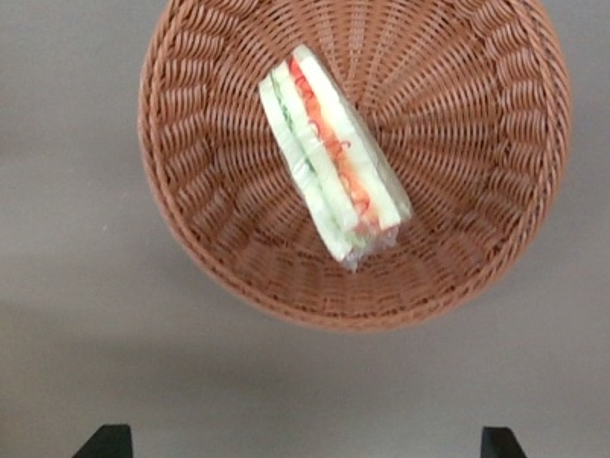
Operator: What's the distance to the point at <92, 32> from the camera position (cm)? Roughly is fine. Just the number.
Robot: 45
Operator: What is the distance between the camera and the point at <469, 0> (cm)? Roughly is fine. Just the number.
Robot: 39
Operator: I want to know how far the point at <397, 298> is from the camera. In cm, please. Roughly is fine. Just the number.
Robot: 45
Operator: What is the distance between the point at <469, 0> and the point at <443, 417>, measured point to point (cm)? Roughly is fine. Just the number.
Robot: 36
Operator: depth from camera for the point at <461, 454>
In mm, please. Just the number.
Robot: 548
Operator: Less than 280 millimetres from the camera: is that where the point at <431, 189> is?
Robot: Nope.
